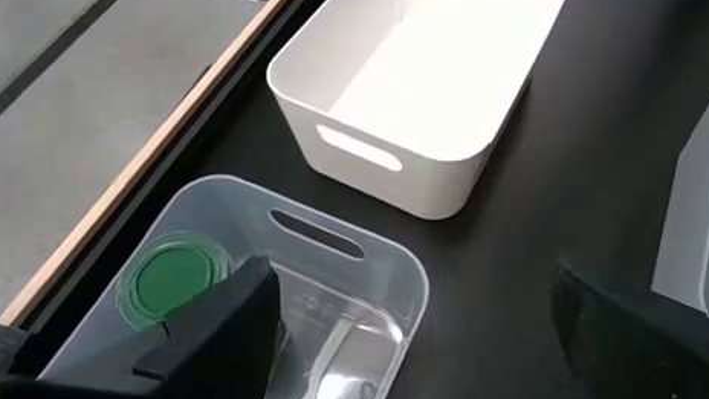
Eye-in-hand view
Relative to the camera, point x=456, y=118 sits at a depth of 37 centimeters.
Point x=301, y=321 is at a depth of 31 centimeters.
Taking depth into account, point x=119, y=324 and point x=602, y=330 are 21 centimeters apart.
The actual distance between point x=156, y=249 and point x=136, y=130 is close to 143 centimeters.
